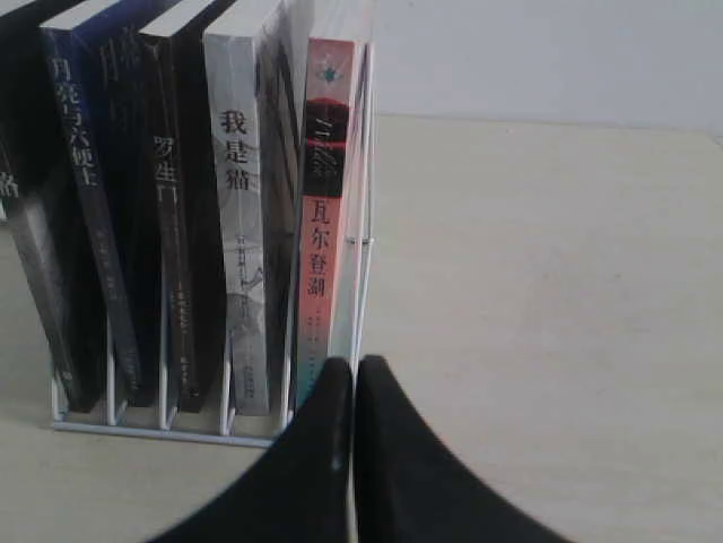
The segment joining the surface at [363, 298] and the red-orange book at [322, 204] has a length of 199 mm.
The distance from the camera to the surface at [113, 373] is 314 mm.
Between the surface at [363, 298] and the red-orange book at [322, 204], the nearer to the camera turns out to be the red-orange book at [322, 204].
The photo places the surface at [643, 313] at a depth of 404 mm.
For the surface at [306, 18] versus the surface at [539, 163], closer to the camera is the surface at [306, 18].
